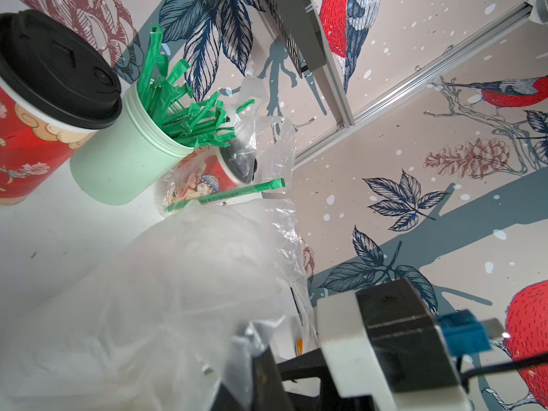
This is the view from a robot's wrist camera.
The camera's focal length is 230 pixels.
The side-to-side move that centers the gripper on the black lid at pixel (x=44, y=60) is five inches to the left.
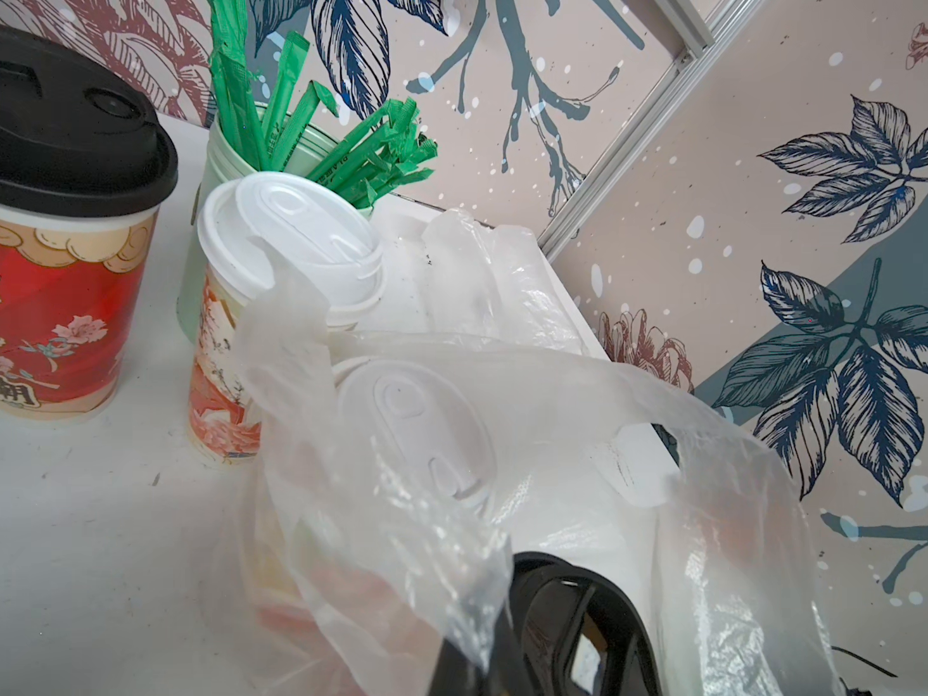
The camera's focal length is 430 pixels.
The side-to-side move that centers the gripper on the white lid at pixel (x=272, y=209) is four inches to the left.
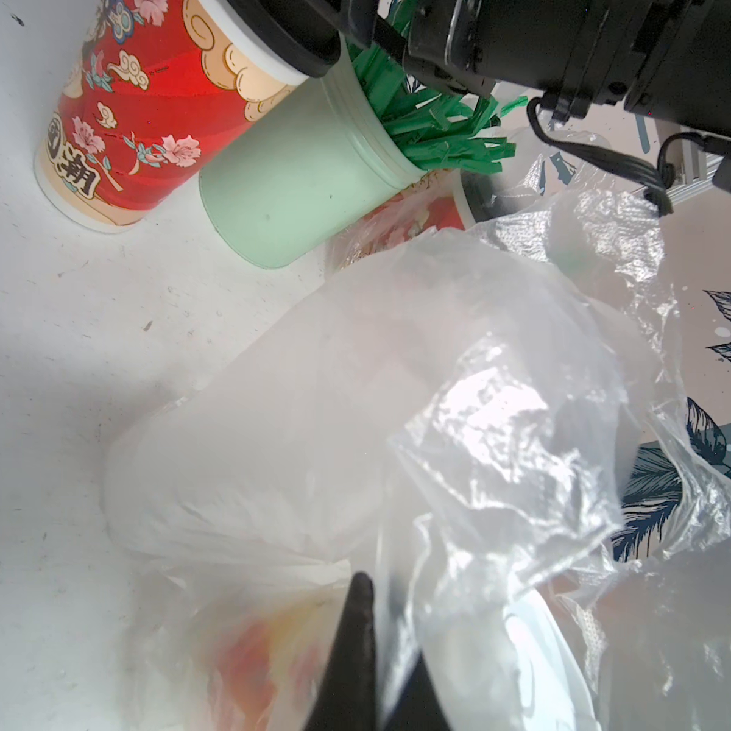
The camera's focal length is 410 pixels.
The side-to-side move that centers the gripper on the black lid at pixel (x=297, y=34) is one inch to the left.
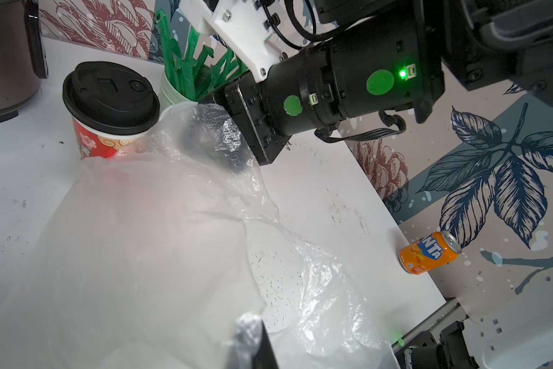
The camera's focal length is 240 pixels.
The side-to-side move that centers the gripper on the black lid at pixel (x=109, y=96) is five inches to the left.
